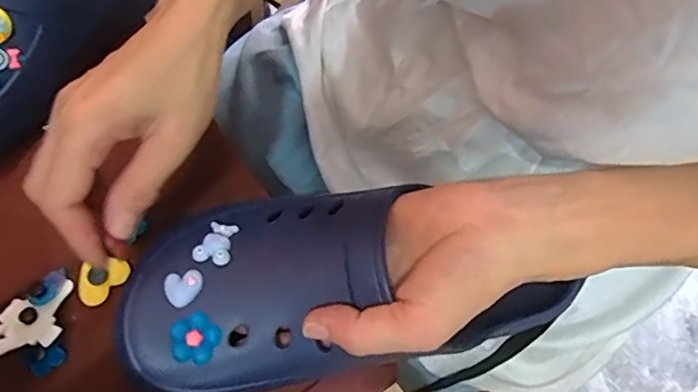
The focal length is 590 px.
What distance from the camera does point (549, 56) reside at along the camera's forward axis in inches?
11.99

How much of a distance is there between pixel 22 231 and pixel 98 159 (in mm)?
143

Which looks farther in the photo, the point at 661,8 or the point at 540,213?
the point at 540,213

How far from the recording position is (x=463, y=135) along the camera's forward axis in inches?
15.95

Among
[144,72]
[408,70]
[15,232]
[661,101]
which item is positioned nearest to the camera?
[661,101]

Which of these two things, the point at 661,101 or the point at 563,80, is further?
the point at 563,80

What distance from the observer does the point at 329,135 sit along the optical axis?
0.47 m

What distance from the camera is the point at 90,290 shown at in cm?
35.1

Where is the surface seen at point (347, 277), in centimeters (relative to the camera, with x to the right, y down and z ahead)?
(-0.2, 3.9, 28.6)

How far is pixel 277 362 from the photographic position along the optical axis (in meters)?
0.30

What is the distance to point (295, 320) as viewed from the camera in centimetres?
29.1

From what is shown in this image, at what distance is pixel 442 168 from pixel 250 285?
0.17m

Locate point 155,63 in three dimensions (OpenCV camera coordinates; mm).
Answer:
(-93, -64, 270)

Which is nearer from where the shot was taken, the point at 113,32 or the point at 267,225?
the point at 267,225

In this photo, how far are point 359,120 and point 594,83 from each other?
0.21 meters

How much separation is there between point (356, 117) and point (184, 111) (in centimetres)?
20.1

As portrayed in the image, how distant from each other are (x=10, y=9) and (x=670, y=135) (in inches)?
13.98

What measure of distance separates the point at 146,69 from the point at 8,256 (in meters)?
0.18

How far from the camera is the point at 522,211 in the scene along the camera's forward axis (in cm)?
27.8

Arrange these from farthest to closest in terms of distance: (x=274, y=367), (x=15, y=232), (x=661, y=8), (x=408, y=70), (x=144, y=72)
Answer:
(x=408, y=70)
(x=15, y=232)
(x=274, y=367)
(x=144, y=72)
(x=661, y=8)

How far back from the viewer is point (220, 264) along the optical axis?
304 millimetres

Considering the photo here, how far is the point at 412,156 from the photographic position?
1.437ft

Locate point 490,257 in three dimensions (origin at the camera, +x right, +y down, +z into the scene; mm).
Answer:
(61, 27, 266)
